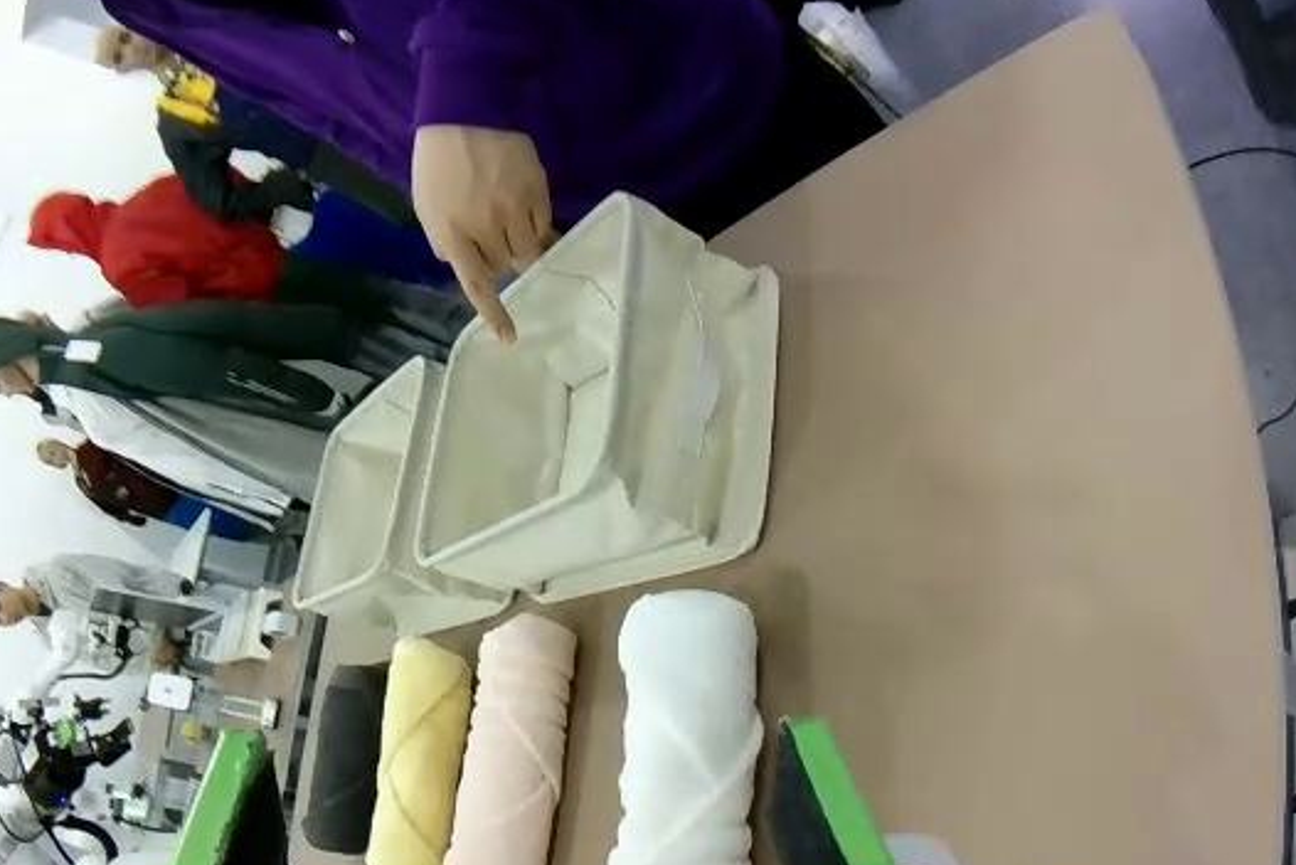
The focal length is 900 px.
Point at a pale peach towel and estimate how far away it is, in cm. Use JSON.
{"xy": [508, 792], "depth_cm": 62.7}
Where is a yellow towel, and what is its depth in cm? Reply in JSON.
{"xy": [427, 681], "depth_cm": 79.5}
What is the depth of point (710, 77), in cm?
76.7
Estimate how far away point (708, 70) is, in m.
0.764
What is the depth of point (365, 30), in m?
0.704
